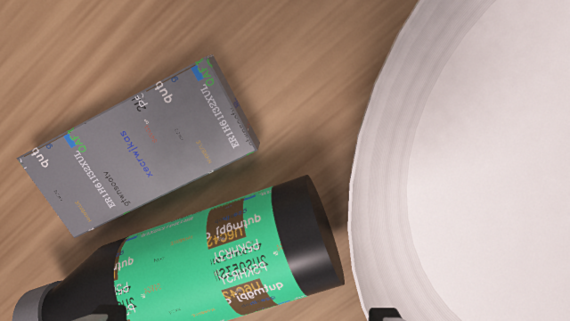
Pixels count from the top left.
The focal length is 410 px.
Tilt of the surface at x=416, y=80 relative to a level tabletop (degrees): 36°
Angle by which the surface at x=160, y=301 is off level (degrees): 10°
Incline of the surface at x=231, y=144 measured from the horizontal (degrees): 0°
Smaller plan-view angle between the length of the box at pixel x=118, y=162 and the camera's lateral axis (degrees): 27°
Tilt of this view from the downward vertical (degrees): 18°
